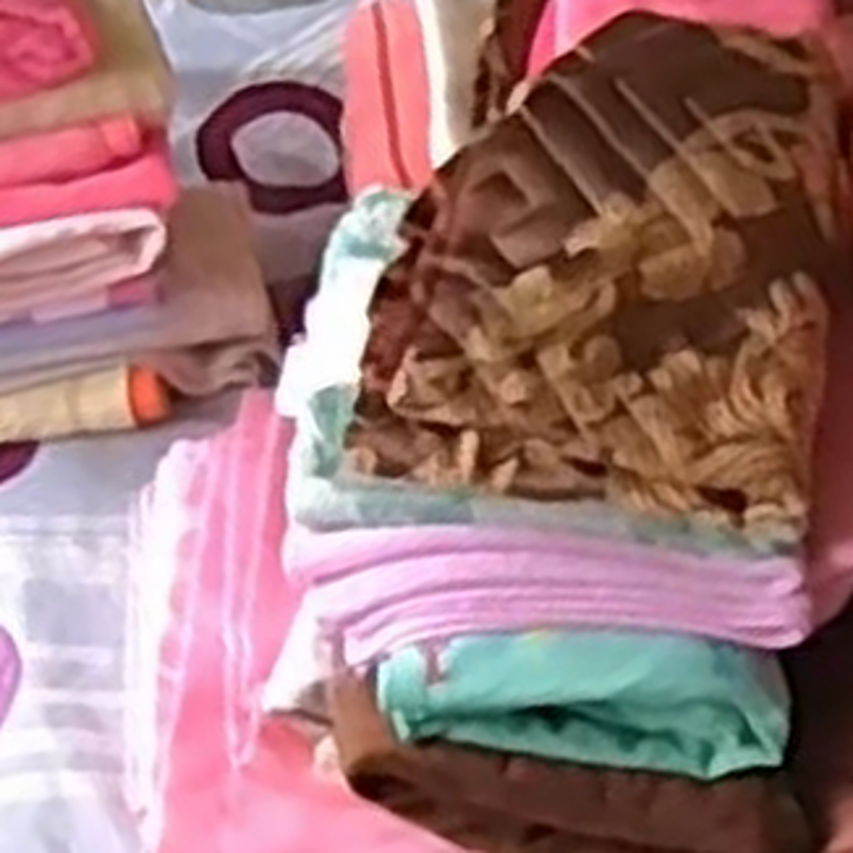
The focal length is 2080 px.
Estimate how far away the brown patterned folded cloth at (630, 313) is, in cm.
72.7
